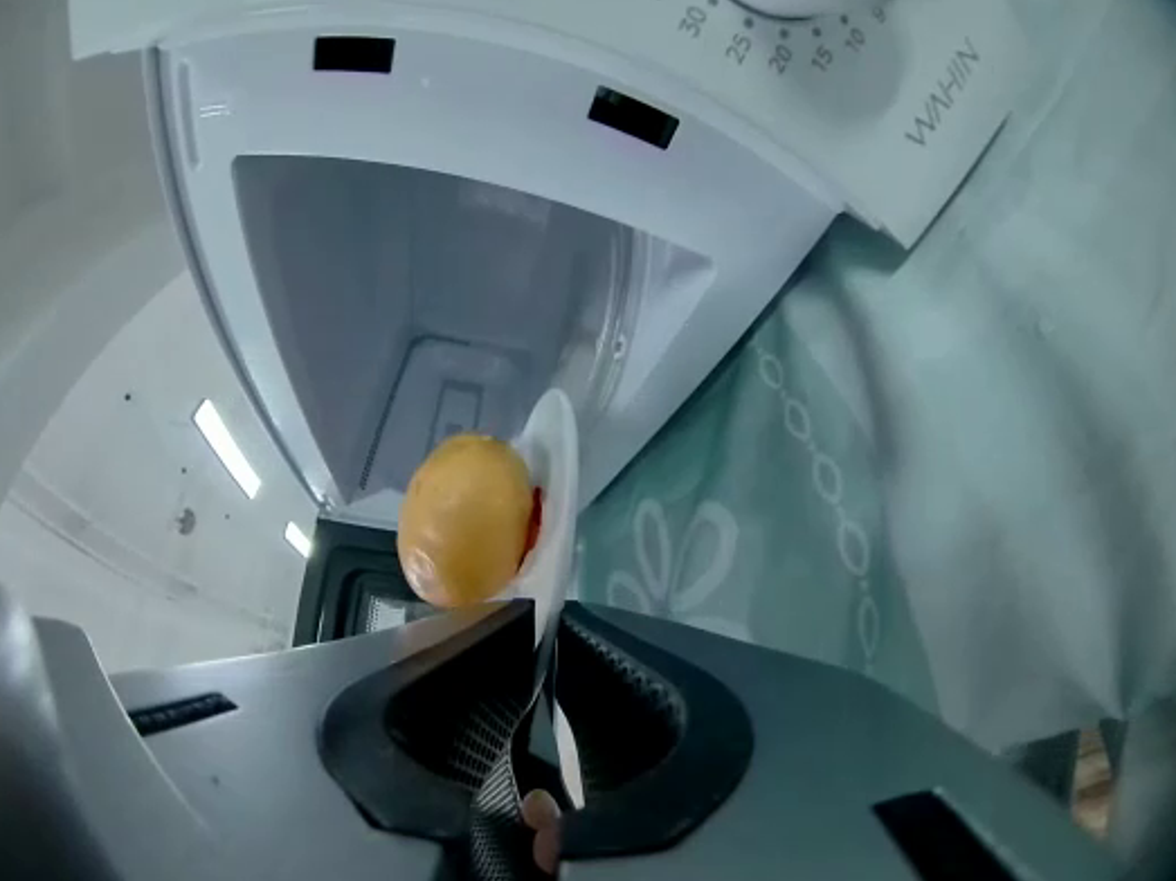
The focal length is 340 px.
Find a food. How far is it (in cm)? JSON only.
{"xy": [466, 513], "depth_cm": 14.2}
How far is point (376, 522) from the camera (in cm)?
28.8
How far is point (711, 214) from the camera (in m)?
0.094
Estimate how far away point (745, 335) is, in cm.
15.0
